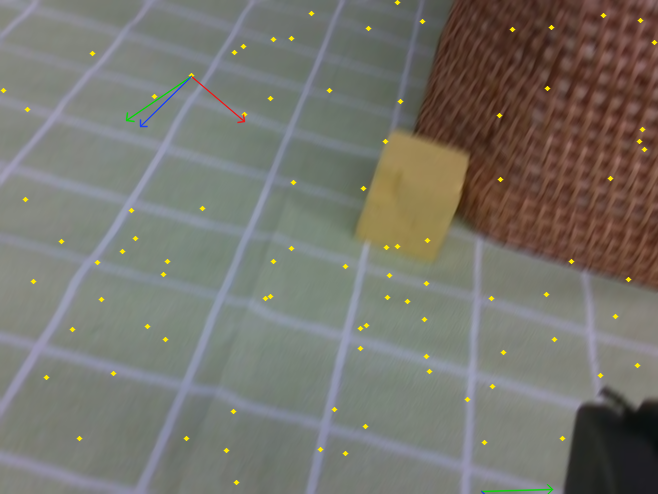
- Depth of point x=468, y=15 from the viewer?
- 12 inches
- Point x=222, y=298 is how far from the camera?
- 11 inches
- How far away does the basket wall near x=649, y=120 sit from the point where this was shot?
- 11 inches
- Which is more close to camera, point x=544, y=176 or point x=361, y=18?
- Point x=544, y=176
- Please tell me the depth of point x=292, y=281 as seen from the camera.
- 11 inches
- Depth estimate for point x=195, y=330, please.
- 10 inches
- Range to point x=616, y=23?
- 10 inches
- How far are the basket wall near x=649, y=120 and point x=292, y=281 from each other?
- 6 inches
